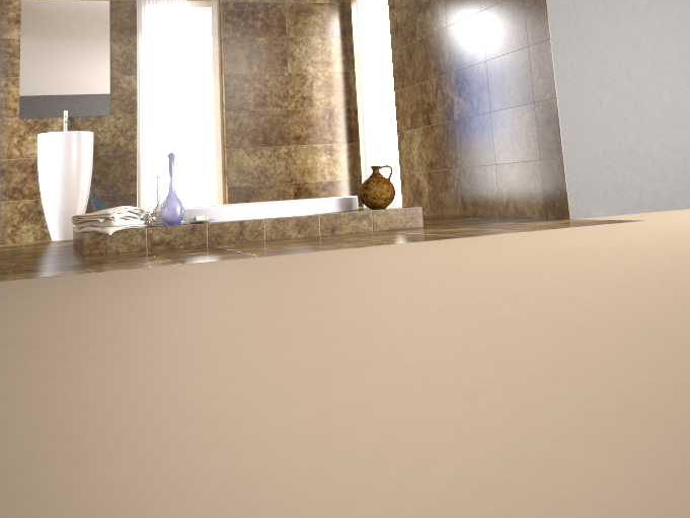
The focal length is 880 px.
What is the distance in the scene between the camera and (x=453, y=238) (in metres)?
4.20

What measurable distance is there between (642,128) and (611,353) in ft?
14.4

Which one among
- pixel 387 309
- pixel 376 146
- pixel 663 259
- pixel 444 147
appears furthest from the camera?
pixel 376 146

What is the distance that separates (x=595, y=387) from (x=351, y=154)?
7.74 meters

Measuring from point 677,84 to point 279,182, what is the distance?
13.7ft

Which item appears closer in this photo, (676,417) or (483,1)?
(676,417)

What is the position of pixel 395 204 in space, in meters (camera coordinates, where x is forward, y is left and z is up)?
(8.63, -0.49, 0.51)

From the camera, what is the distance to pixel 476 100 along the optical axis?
242 inches

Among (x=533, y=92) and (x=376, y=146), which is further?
(x=376, y=146)

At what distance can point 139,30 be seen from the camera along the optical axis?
8037 mm

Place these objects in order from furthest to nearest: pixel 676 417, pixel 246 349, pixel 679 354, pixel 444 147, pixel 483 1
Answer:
pixel 444 147 > pixel 483 1 > pixel 246 349 > pixel 679 354 > pixel 676 417

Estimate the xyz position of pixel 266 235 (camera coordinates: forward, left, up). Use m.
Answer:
(5.29, 0.45, 0.14)

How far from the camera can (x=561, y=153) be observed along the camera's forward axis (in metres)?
5.20

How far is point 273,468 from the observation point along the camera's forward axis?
93cm

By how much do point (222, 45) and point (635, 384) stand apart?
25.2 feet

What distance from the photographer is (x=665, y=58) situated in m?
5.40

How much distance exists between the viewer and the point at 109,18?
7.98m

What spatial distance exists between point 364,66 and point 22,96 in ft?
10.1

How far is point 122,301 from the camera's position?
2.54 metres

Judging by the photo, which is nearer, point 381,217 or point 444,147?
point 381,217

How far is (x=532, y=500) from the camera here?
784 millimetres

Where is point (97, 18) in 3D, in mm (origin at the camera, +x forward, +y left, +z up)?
(7941, 2305, 2163)

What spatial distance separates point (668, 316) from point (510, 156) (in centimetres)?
429
